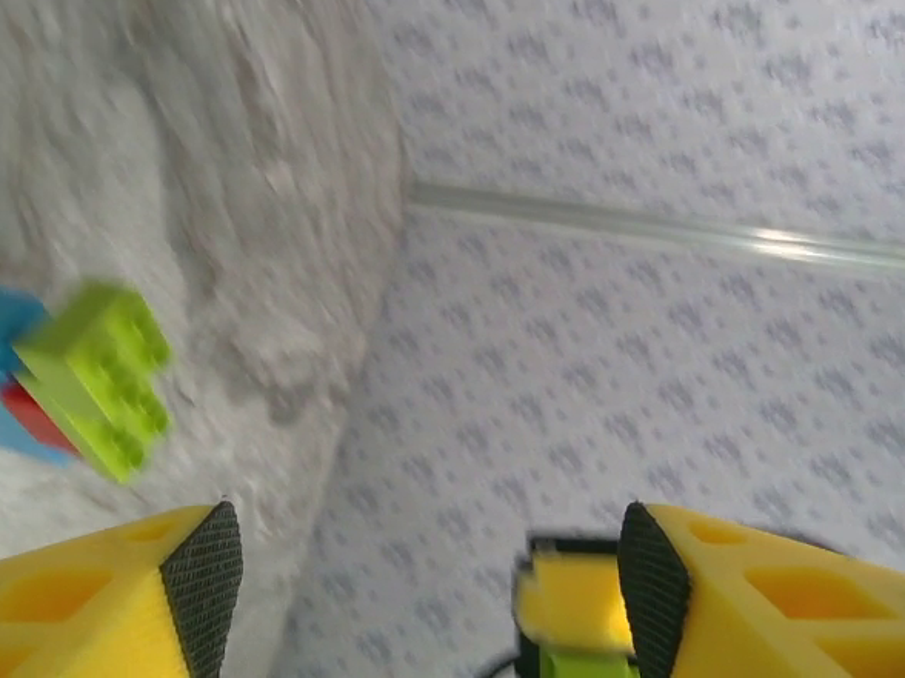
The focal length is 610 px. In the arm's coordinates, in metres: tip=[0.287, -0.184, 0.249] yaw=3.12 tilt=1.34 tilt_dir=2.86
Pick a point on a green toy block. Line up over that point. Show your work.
Green toy block: at (82, 378)
Spot straight below the gripper: left of the picture
Offset right in the picture: about 0.042 m
Offset up in the picture: about -0.035 m
Picture right, in the arm's axes = (cos(yaw), sin(yaw)) = (cos(3.12), sin(3.12)) = (-1.000, 0.022)
Picture up, in the arm's axes = (-sin(yaw), cos(yaw)) = (-0.022, -1.000)
Move = offset right * picture right + offset up * picture up = 0.042 * (-1.000, 0.022) + (-0.035) * (-0.022, -1.000) = (-0.041, 0.036) m
Goal = tip + move = (0.287, -0.184) + (-0.041, 0.036) = (0.246, -0.148) m
Length of the move = sqrt((-0.041)^2 + 0.036^2) = 0.055 m
Lined up to begin with (within 0.02 m)? 0.055 >= 0.02, so no
